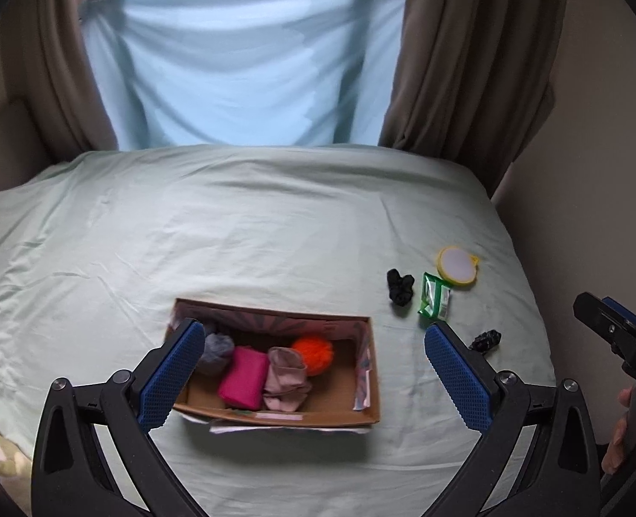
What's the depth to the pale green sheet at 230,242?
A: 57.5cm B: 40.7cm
A
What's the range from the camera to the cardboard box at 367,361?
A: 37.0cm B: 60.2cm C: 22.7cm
A
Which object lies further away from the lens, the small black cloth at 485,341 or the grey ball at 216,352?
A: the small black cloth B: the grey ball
A
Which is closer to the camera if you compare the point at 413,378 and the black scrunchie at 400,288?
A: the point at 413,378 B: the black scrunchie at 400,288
A
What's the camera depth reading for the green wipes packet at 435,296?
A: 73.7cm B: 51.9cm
B
